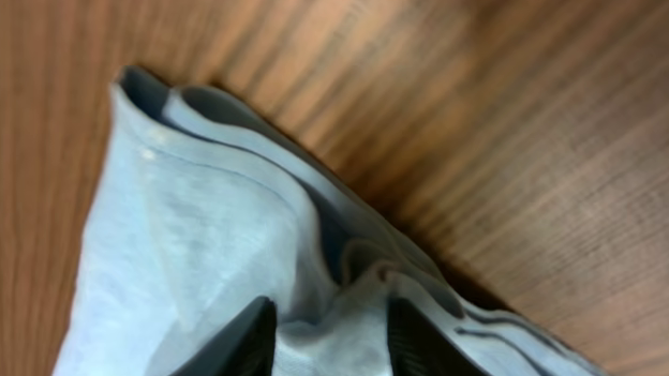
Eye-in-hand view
The depth of the spot at pixel (439, 14) is 8.0 cm.
The depth of the spot at pixel (462, 197) is 10.0 cm.
The depth of the spot at pixel (336, 329) is 10.7 cm.
The depth of the spot at pixel (221, 303) is 13.2 cm.
The depth of the spot at pixel (330, 196) is 10.3 cm.
The depth of the spot at pixel (213, 56) is 9.9 cm.
